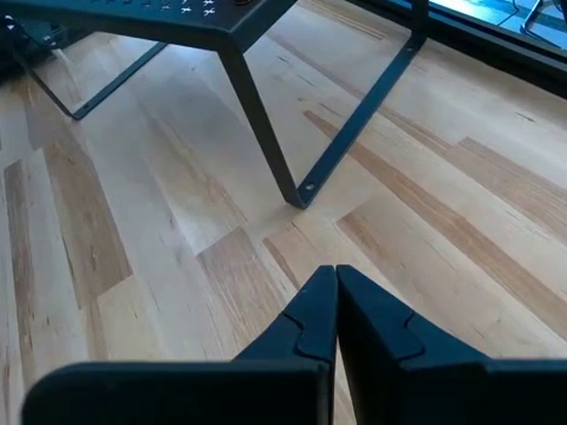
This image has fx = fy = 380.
| camera range to the surface at column 216, row 124 | 0.356 meters |
| depth of the surface at column 246, row 239 | 0.268 meters |
| the surface at column 490, row 210 distance from viewpoint | 0.227 meters |
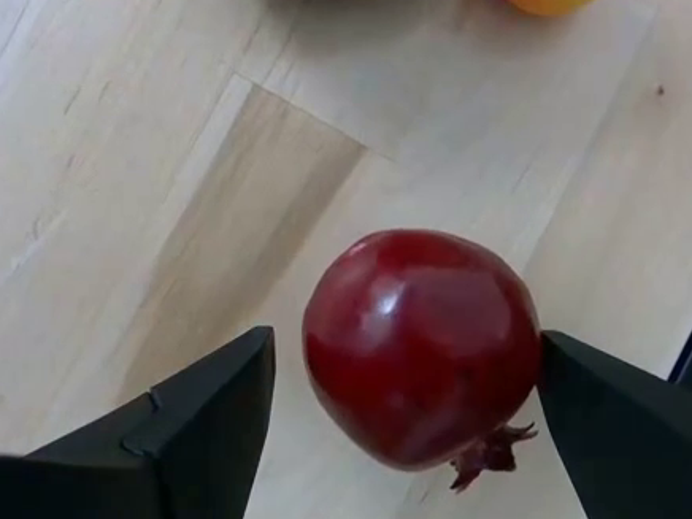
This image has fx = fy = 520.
| camera range to the surface at column 49, row 373 | 0.126 meters |
| depth of the surface at column 545, row 291 | 0.140 meters |
| the surface at column 80, row 18 distance from viewpoint | 0.123 meters |
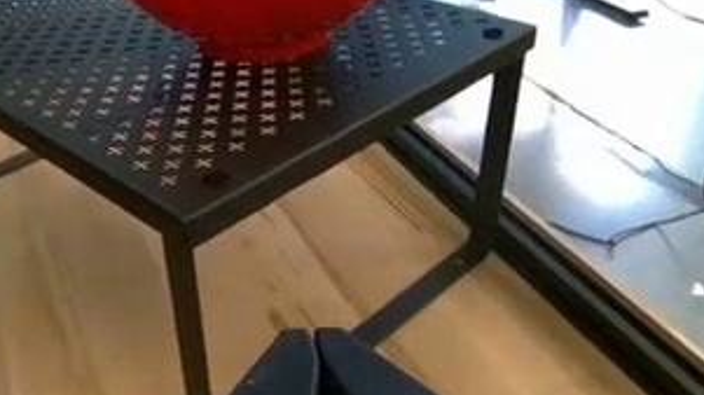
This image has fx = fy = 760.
| camera range to the surface at column 99, row 45 | 0.364 meters |
| depth of the surface at column 125, row 160 | 0.268 meters |
| the surface at column 71, row 40 distance from viewpoint | 0.370 meters |
